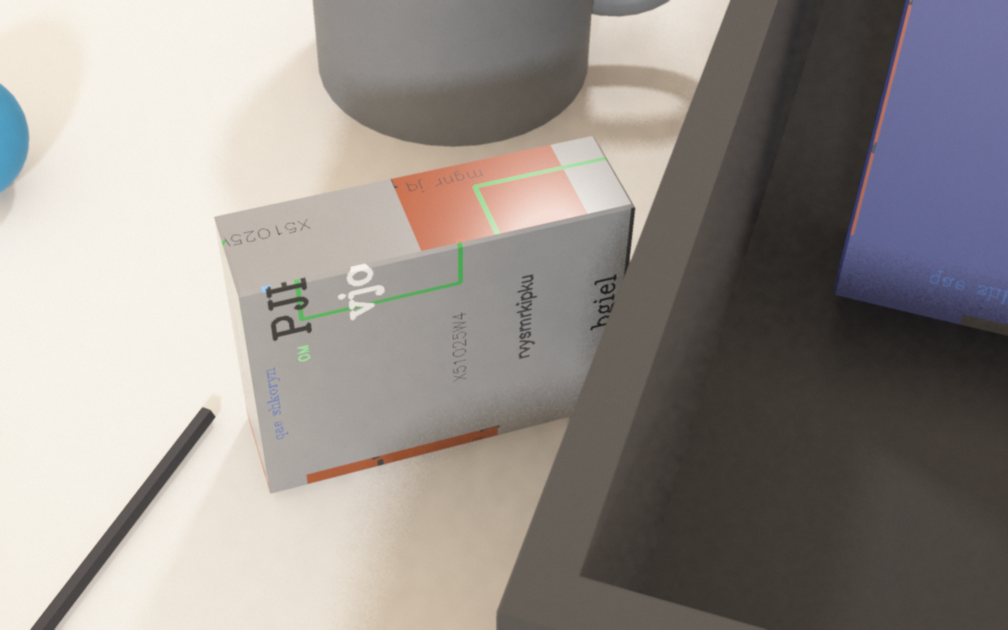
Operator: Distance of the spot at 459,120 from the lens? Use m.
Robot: 0.465m
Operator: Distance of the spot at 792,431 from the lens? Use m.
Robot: 0.395m
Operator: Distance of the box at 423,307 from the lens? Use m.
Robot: 0.350m
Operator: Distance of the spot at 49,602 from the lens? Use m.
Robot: 0.360m
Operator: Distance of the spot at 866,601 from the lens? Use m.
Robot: 0.360m
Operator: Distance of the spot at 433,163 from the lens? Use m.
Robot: 0.468m
